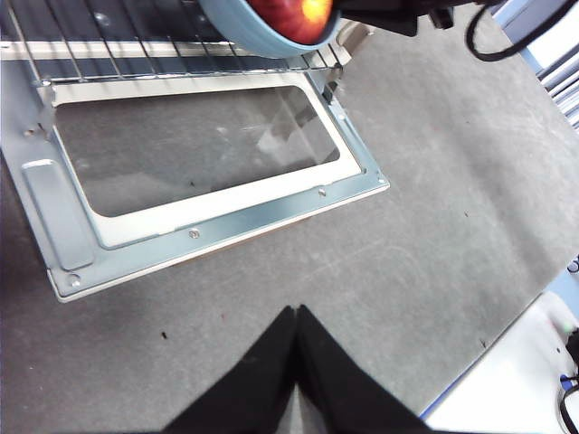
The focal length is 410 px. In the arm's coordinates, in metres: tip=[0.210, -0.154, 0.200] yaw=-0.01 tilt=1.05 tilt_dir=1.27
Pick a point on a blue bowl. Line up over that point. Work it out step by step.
Blue bowl: pixel (236, 20)
Going straight down, the gripper lands at: (167, 420)
Error right in the image ~ -0.022 m, ignoring height (the point only appears right of the landing spot because of the viewpoint)
Error up in the image ~ 0.225 m
Image right, in the arm's axes = (cos(yaw), sin(yaw)) = (cos(-0.01), sin(-0.01)) = (1.000, -0.010)
Image up, in the arm's axes = (-sin(yaw), cos(yaw)) = (0.010, 1.000)
Move = error right * image right + error up * image up = -0.022 * (1.000, -0.010) + 0.225 * (0.010, 1.000) = (-0.020, 0.225) m
Target = tip + move = (0.210, -0.154) + (-0.020, 0.225) = (0.190, 0.071) m
Distance to move = sqrt((-0.020)**2 + 0.225**2) = 0.226 m
Lined up before moving (within 0.02 m)? 0.226 >= 0.02, so no
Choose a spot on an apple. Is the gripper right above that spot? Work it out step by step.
Apple: pixel (300, 20)
Going straight down, the gripper lands at: (167, 420)
Error right in the image ~ 0.023 m
Error up in the image ~ 0.245 m
Image right, in the arm's axes = (cos(yaw), sin(yaw)) = (cos(-0.01), sin(-0.01)) = (1.000, -0.010)
Image up, in the arm's axes = (-sin(yaw), cos(yaw)) = (0.010, 1.000)
Move = error right * image right + error up * image up = 0.023 * (1.000, -0.010) + 0.245 * (0.010, 1.000) = (0.025, 0.245) m
Target = tip + move = (0.210, -0.154) + (0.025, 0.245) = (0.235, 0.091) m
Distance to move = sqrt(0.025**2 + 0.245**2) = 0.246 m
Lined up (within 0.02 m)? 0.246 >= 0.02, so no
